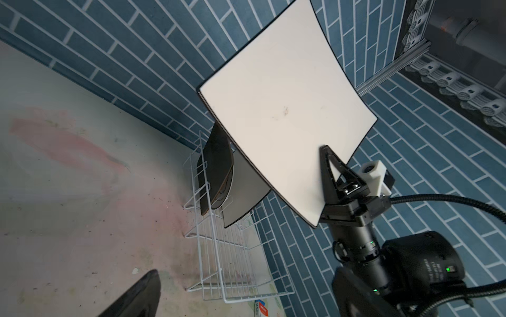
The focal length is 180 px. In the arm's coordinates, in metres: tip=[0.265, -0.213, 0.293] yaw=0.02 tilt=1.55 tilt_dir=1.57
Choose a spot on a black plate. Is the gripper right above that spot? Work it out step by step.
Black plate: pixel (216, 164)
Where the gripper would land: below the image
Gap right in the image ≈ 0.047 m
Gap up in the image ≈ 0.358 m
Image right, in the arm's axes = (cos(yaw), sin(yaw)) = (cos(0.02), sin(0.02)) = (1.000, 0.020)
Image up, in the arm's axes = (-sin(yaw), cos(yaw)) = (-0.020, 1.000)
Move = gap right × image right + gap up × image up = 0.047 × (1.000, 0.020) + 0.358 × (-0.020, 1.000) = (0.040, 0.359) m
Target = tip + move = (0.265, -0.213) + (0.040, 0.359) = (0.305, 0.146) m
Distance to move = √(0.040² + 0.359²) = 0.361 m
Lined up (within 0.02 m)? 0.361 ≥ 0.02, so no
